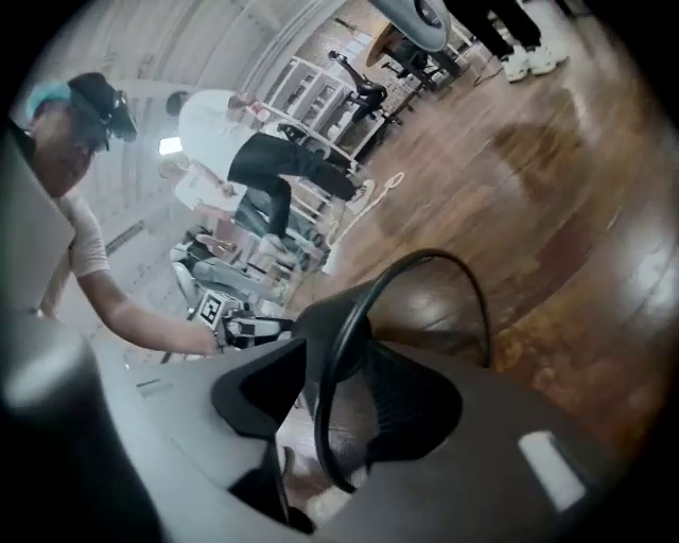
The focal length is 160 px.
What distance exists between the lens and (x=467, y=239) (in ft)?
0.892

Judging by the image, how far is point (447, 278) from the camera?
28.2 cm

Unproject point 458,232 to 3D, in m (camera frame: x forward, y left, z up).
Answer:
(0.297, -0.261, 0.078)

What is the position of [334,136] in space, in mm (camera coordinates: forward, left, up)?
(2031, 65, 2015)

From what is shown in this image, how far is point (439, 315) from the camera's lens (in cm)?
25.9

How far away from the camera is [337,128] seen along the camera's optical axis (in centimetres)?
196.5

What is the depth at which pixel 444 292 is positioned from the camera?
0.903 feet

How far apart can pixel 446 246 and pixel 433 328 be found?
7.02 inches

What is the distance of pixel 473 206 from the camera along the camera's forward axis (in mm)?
283

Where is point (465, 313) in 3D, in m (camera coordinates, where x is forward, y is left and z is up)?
(0.220, -0.209, -0.075)

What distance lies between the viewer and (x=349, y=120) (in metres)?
1.852

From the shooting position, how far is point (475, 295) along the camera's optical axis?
217mm

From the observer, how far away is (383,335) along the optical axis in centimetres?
35.4
